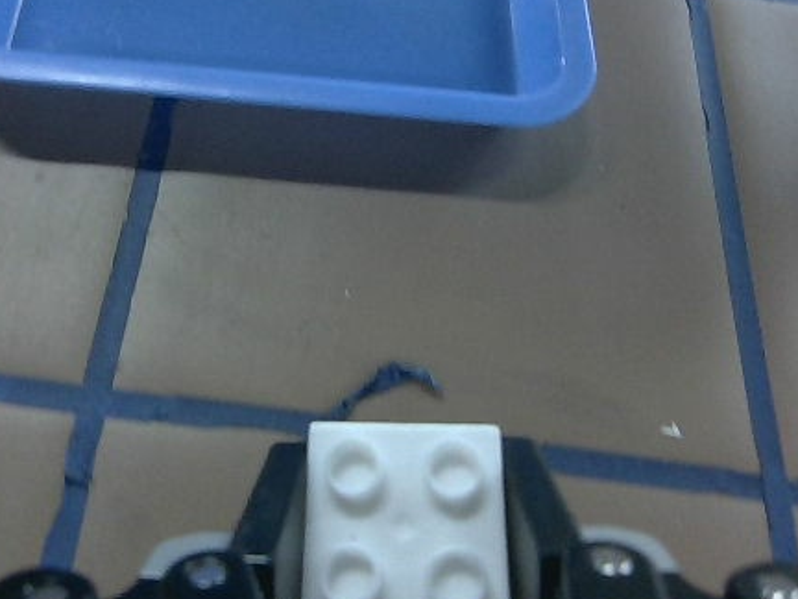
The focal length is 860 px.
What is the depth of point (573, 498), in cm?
28.9
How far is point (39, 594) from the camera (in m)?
0.104
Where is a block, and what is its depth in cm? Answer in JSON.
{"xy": [407, 529], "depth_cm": 13.4}
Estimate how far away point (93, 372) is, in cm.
29.4
